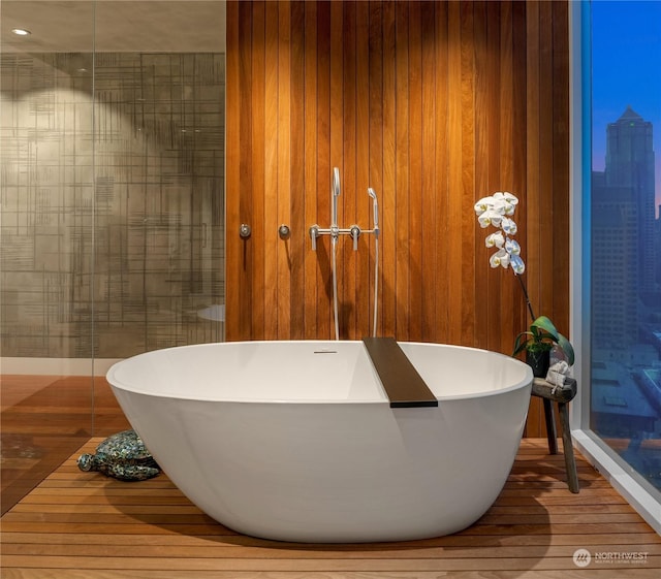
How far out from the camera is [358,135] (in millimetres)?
3020

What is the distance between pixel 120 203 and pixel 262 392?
1.23 meters

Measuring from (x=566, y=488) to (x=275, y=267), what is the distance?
1733 millimetres

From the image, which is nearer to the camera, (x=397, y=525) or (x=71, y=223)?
(x=397, y=525)

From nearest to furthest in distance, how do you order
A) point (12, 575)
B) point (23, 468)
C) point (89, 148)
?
point (12, 575) < point (23, 468) < point (89, 148)

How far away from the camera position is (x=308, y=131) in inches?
119

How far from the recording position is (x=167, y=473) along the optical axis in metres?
1.92

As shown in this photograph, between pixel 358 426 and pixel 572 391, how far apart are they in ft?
3.76

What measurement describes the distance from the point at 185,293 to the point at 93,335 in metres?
0.50

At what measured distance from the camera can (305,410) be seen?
5.39 feet

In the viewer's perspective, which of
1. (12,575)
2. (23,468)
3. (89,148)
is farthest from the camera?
(89,148)

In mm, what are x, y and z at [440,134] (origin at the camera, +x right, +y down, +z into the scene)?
(584, -822, 3000)

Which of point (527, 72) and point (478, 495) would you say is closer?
point (478, 495)

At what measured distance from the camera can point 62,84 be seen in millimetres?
2496

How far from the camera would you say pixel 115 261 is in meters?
2.93

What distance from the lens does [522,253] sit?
9.78ft

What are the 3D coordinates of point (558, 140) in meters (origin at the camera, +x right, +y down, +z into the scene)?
(1.19, -0.78, 2.95)

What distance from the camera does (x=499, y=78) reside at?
2980mm

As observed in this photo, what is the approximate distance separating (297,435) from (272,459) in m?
0.12

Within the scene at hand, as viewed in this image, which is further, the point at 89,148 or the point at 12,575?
the point at 89,148

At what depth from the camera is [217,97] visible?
118 inches

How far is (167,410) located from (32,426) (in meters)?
0.89

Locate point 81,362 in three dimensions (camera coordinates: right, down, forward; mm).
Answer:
(-1219, 358, 2764)
